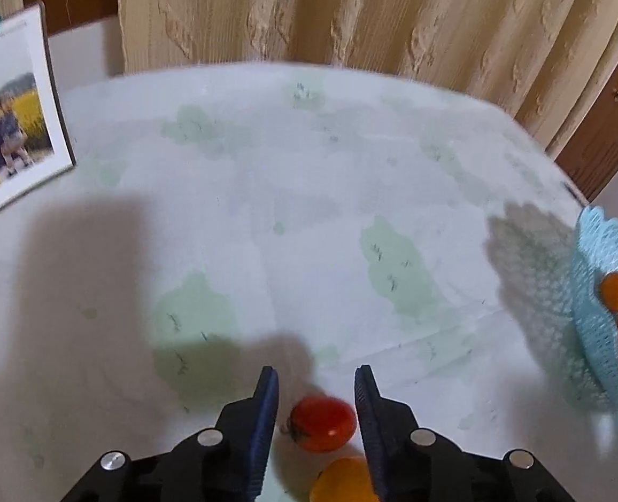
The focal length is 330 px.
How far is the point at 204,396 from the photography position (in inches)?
5.18

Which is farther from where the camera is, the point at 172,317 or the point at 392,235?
the point at 392,235

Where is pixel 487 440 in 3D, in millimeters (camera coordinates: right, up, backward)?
(97, -99, -135)

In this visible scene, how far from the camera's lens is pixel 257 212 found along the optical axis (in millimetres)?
203

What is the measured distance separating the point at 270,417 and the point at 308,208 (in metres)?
0.144

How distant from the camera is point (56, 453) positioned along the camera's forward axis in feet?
0.314

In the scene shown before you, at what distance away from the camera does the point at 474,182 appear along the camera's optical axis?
281 mm

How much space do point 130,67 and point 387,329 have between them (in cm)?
51.7

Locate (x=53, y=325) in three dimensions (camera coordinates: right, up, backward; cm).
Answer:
(-13.7, -3.5, -13.3)

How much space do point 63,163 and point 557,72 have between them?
1027mm

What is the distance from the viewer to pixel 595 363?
15.4 centimetres

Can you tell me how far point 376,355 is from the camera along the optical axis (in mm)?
159

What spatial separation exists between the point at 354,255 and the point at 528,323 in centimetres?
13.5

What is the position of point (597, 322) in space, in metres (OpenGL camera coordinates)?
(0.182, -0.038, -0.143)

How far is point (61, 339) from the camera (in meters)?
0.130

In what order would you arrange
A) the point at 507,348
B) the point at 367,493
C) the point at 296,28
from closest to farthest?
the point at 367,493 < the point at 507,348 < the point at 296,28

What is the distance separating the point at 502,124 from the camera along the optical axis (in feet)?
1.361

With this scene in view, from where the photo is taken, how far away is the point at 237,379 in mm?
139

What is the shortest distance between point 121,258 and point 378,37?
1.988 feet

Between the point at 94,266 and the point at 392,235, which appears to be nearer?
the point at 94,266

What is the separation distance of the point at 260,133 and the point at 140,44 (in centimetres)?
35.0

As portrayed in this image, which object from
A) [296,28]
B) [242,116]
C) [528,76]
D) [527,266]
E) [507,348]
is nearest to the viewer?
[507,348]
